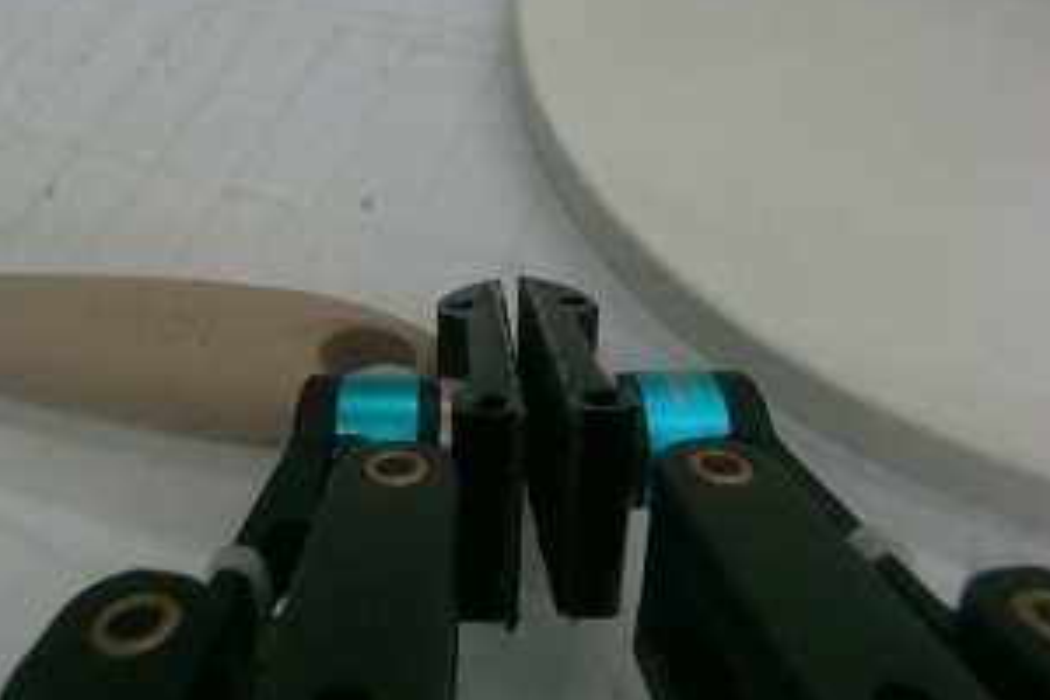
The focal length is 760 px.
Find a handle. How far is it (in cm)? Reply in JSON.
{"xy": [155, 351], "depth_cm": 10.4}
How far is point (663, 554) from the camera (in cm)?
6.8
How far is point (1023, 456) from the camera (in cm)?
9.2
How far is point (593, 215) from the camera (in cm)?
12.5
